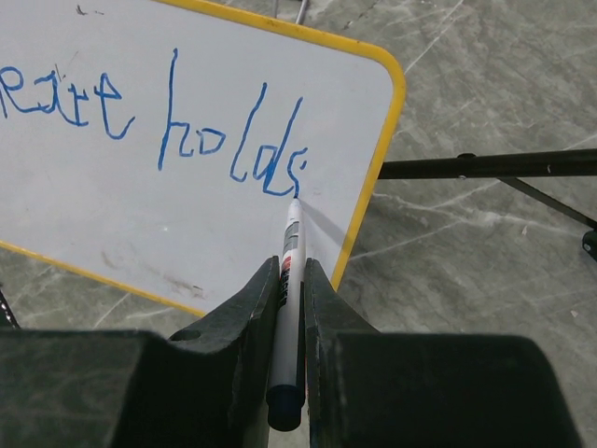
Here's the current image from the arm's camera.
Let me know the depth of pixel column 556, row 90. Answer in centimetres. about 33 cm
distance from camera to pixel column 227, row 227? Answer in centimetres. about 23 cm
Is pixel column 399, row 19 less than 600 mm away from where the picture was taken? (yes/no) yes
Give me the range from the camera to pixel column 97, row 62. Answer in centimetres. about 20 cm
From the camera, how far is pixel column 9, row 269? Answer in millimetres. about 386 mm
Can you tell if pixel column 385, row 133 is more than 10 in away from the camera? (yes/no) no
